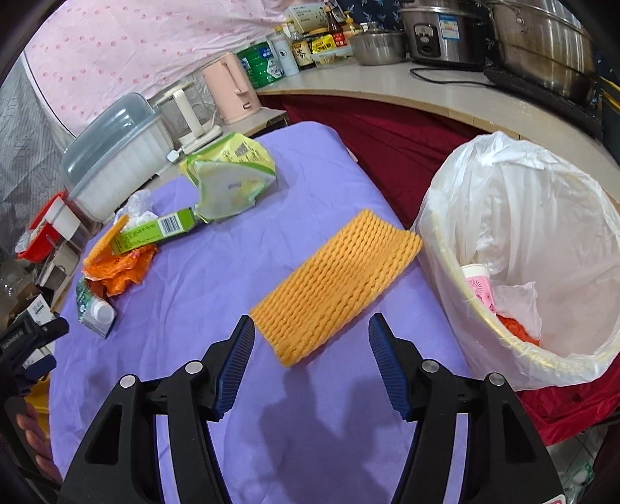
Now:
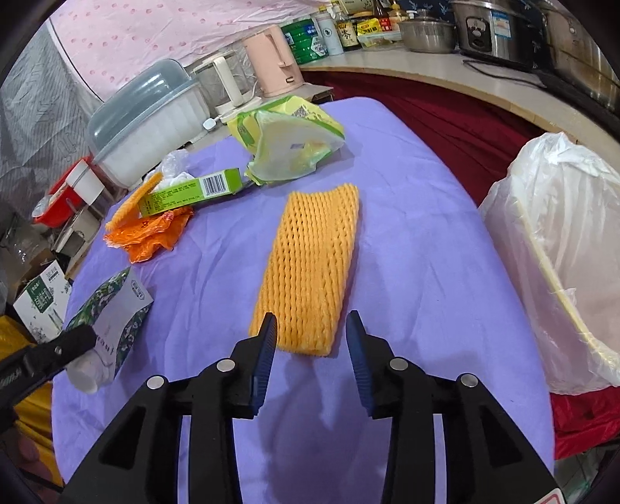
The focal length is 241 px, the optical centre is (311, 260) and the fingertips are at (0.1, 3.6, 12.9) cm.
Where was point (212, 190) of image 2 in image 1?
[169, 230]
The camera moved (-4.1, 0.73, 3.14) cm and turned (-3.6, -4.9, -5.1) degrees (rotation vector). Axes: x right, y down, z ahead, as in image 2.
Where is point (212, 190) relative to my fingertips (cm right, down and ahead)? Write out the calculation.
Match in image 1: (169, 230)
Lens distortion: too large to triangulate
Estimated depth ≈ 24.2 cm
Right of the camera ≈ -11.0 cm
Down from the camera ≈ -7.7 cm
From the fingertips = (right, down, depth) - fingertips = (-11.0, -7.7, 24.2) - (0.1, 3.6, 12.9) = (-11.1, -11.3, 11.3) cm
Is that point where the fingertips would close? no
